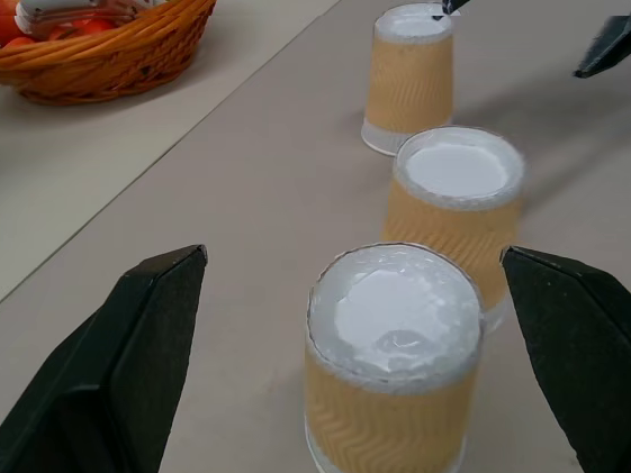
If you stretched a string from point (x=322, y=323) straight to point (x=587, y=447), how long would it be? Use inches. 3.1 inches
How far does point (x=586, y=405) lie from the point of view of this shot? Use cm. 7.4 centimeters
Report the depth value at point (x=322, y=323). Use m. 0.139 meters
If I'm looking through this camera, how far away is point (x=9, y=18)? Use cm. 42.4 centimeters
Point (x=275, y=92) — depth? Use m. 0.409 meters
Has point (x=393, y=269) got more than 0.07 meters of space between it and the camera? yes
